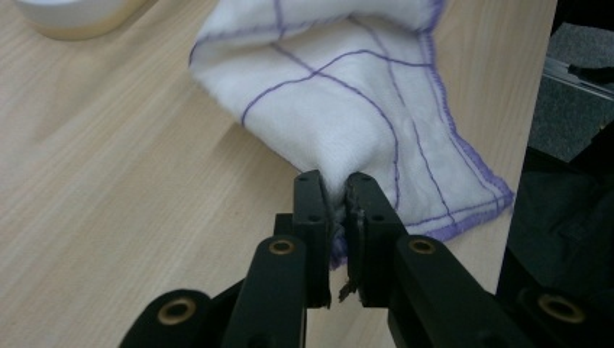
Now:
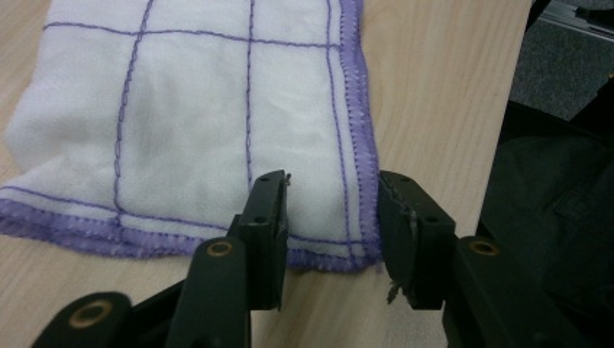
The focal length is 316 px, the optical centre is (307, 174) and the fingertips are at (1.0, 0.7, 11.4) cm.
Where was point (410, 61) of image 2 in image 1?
[458, 106]
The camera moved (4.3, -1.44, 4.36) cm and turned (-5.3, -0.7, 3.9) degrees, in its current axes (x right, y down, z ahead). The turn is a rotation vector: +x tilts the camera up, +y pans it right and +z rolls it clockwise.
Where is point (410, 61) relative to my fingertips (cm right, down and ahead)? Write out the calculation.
In image 1: (458, 106)
Lens distortion: small
Without the rotation = (458, 106) rotated by (5.3, 0.7, -3.9) degrees = (461, 64)
Disparity in x = 461 - 410 = 51 px
Pixels from centre = 461 - 307 = 154 px
Depth = (focal length · move right - pixels from centre · move ahead) / disparity = (316 · 4.3 - 154 · 4.36) / 51 = (1358.8 - 671.44) / 51 = 687.36 / 51 = 13.5 cm
Right of the camera = (x - centre x) · depth / focal length = (410 - 307) · 13.5 / 316 = 4.4 cm
Down from the camera = (y - centre y) · depth / focal length = (61 - 174) · 13.5 / 316 = -4.8 cm
Offset = (right, down, depth) - fingertips = (4.4, -4.8, 13.5) - (1.0, 0.7, 11.4) = (3.4, -5.5, 2.1) cm
Would closing now pinch that exact spot? no
